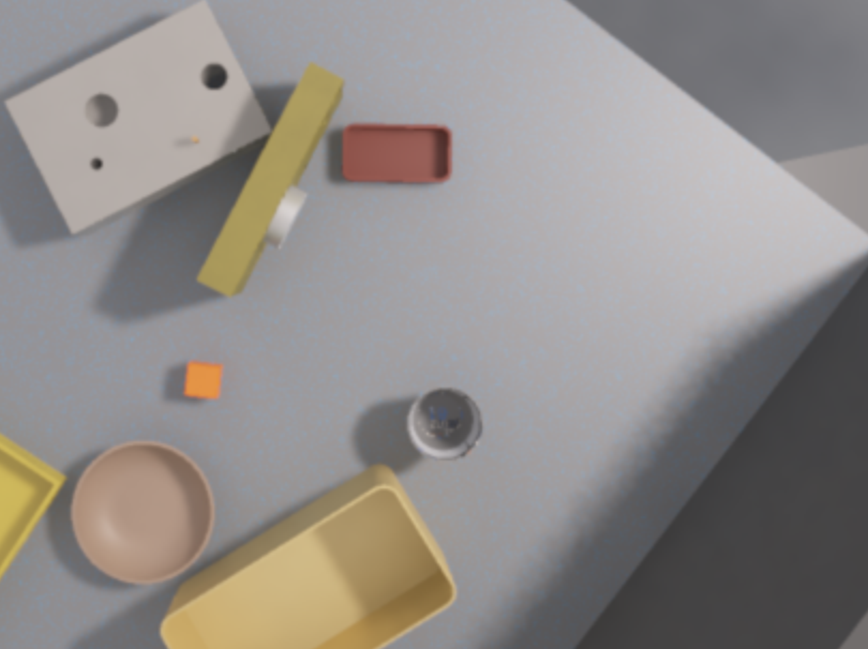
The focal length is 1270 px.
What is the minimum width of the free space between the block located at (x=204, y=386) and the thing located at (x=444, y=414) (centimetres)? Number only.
17.9
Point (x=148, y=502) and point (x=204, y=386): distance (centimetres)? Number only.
12.6
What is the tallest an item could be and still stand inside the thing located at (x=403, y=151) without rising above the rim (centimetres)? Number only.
1.9
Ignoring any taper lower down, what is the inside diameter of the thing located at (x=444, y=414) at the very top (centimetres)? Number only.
6.5
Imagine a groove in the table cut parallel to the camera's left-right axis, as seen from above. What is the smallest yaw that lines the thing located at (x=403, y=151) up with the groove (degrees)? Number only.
1
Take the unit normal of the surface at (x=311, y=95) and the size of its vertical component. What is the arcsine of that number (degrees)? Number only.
90
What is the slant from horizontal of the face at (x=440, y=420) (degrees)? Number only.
1
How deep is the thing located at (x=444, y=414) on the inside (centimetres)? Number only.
6.5
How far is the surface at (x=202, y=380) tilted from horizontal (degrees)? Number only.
0
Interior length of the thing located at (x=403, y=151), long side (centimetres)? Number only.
9.5
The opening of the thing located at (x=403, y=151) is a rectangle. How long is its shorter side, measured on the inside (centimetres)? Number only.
4.6
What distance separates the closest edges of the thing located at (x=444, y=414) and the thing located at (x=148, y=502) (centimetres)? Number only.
19.1
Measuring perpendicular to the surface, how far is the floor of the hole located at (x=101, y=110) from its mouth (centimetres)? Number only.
2.5
